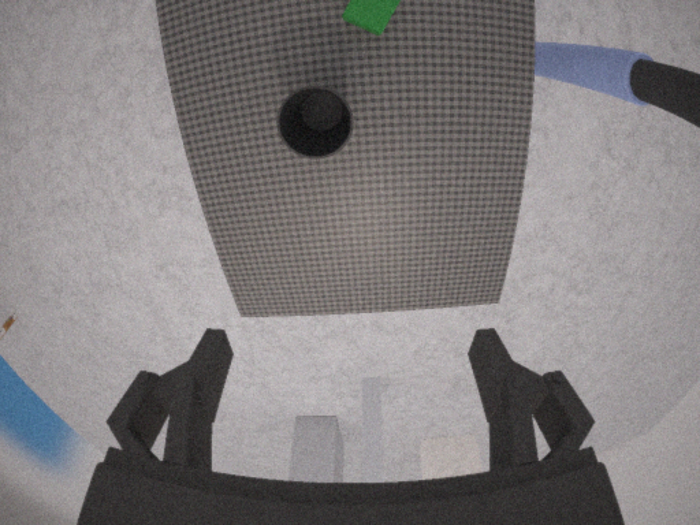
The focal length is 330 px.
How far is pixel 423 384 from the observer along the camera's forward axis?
1.988m

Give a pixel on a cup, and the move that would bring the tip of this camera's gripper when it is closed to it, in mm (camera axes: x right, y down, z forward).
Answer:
(315, 122), offset (-47, -216, 306)

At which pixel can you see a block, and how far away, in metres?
[369,14], 0.297 metres

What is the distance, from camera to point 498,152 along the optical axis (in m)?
0.435

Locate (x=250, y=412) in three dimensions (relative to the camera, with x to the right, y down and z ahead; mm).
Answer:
(-752, 1136, 2269)

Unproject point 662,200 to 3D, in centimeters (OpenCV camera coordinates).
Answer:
(163.7, -32.6, 117.0)

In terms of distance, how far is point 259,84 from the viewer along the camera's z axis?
0.387m

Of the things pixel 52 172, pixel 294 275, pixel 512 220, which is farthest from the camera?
pixel 52 172

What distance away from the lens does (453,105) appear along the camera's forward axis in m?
0.400

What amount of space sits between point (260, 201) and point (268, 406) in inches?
82.68

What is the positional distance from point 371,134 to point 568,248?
1393 millimetres

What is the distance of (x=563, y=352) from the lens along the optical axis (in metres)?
1.834

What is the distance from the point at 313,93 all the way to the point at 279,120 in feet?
0.289

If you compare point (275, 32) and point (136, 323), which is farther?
point (136, 323)

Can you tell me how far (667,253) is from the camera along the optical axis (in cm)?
135.9

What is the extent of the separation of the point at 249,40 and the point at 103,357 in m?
2.645

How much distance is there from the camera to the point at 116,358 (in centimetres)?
199.6

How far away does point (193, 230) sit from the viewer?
135.3 cm

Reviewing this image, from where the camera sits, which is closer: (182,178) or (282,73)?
(282,73)
